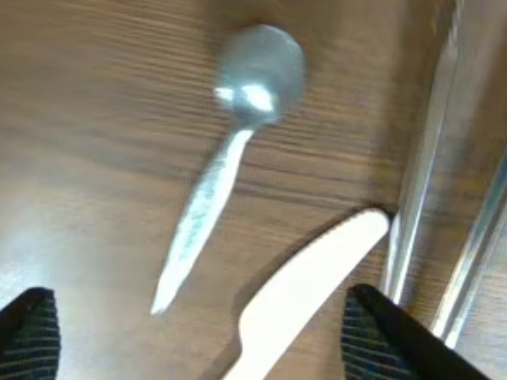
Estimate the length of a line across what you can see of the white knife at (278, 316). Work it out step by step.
True size ≈ 2.2 cm
Opposite edges: (255, 297), (298, 332)
Apparent size = √((298 - 255)² + (332 - 297)²) = 55 px
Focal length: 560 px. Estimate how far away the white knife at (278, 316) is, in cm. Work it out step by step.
Distance = focal length × true size / apparent size = 560 × 2.2 / 55 = 22.4 cm
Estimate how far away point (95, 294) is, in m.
0.233
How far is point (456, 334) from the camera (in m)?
0.208
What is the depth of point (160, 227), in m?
0.217
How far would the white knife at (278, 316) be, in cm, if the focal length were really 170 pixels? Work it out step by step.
Distance = focal length × true size / apparent size = 170 × 2.2 / 55 = 6.8 cm
